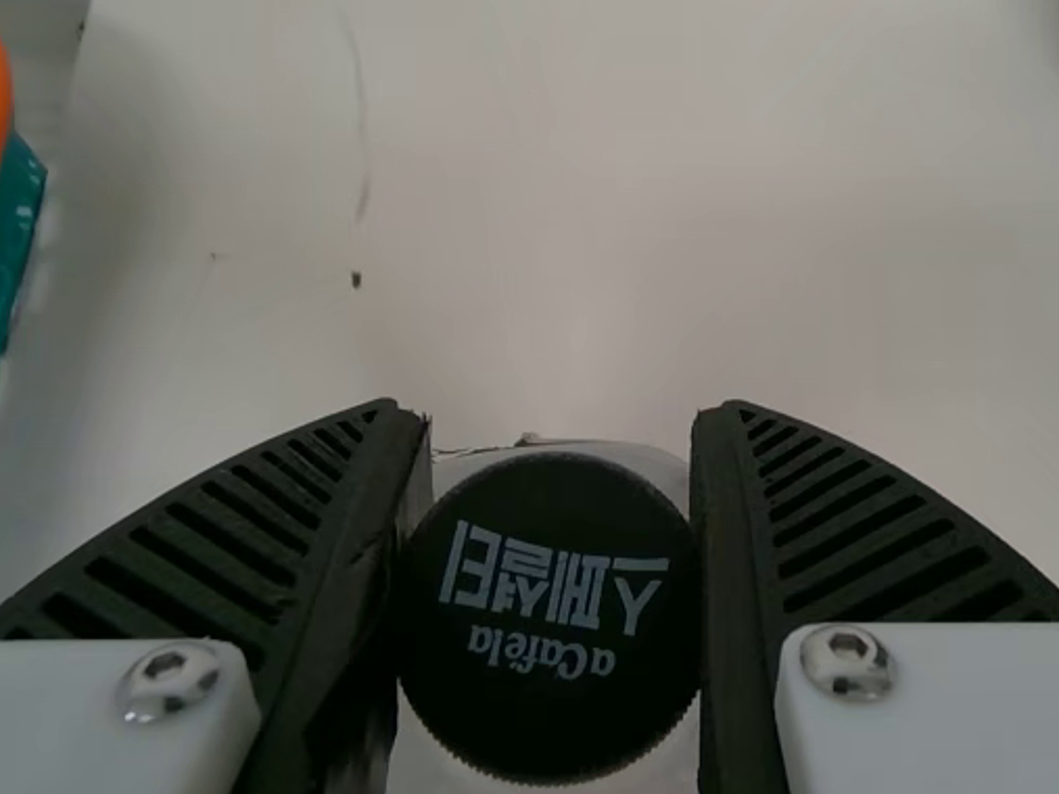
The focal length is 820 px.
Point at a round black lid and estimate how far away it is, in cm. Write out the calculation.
Location: (548, 581)
Opposite edges: (549, 452), (549, 782)
Size in pixels = 782 − 452 = 330 px
True size ≈ 3.8 cm
Depth = focal length × true size / size in pixels = 820 × 3.8 / 330 = 9.4 cm
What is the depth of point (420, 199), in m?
0.352
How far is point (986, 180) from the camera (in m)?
0.397
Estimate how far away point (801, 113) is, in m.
0.392
